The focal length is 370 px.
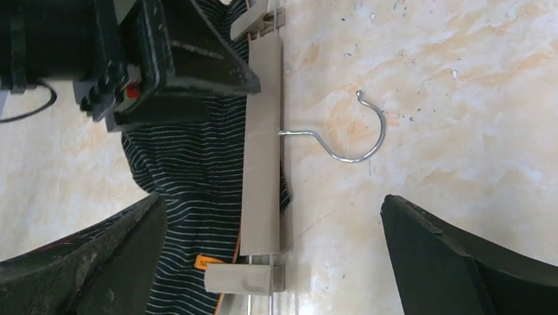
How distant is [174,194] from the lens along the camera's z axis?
0.294 metres

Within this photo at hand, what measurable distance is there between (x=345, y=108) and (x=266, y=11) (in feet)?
0.429

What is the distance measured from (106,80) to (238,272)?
0.152m

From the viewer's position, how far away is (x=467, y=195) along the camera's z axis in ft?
0.715

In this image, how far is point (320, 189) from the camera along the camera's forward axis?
0.276 m

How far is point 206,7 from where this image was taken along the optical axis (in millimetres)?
375

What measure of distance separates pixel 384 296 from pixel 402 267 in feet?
0.391

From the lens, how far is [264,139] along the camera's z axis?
29.8 cm

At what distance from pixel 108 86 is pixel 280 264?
0.167 metres

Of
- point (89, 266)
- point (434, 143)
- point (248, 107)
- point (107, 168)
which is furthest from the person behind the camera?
point (107, 168)

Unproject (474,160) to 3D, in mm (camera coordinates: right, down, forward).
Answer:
(118, 2, 221)

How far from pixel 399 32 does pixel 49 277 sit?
265 millimetres

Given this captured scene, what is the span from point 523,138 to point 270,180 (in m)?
0.167

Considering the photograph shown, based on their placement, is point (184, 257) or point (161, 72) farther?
point (184, 257)

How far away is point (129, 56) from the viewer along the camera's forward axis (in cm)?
21.8

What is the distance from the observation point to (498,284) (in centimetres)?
7.0

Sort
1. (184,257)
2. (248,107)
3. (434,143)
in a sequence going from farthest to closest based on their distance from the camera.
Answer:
(248,107) > (184,257) > (434,143)

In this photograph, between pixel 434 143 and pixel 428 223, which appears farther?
pixel 434 143

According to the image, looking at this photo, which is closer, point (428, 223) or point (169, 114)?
point (428, 223)

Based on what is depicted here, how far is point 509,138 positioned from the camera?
213 millimetres

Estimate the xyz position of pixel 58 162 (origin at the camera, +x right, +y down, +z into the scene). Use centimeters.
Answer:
(-30.8, 0.7, 52.5)

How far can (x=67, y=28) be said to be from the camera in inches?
8.12

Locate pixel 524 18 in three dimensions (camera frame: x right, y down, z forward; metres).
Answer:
(0.152, -0.086, 0.223)
